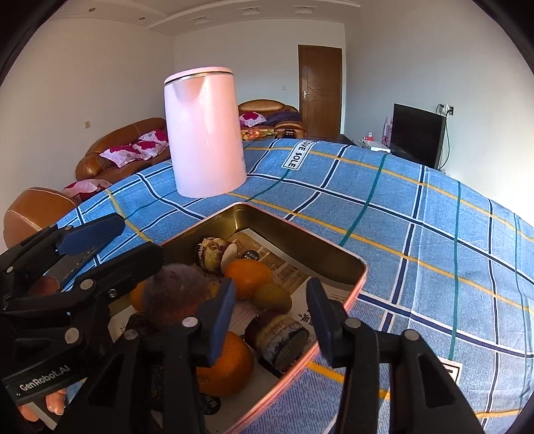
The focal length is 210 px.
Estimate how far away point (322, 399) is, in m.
0.100
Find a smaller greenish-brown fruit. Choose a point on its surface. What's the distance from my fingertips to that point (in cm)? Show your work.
Where the fingertips would meet: at (271, 286), depth ≈ 12.9 cm
Smaller greenish-brown fruit: at (269, 295), depth ≈ 15.4 cm
Forward = object depth − fingertip depth = 15.4 − 12.9 = 2.5 cm
Right of the fingertips ≈ -0.1 cm
Down from the fingertips ≈ 1.4 cm
Total distance = √(forward² + right² + down²) = √(2.5² + (-0.1)² + 1.4²) = 2.9 cm
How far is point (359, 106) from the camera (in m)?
2.762
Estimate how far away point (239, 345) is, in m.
0.111
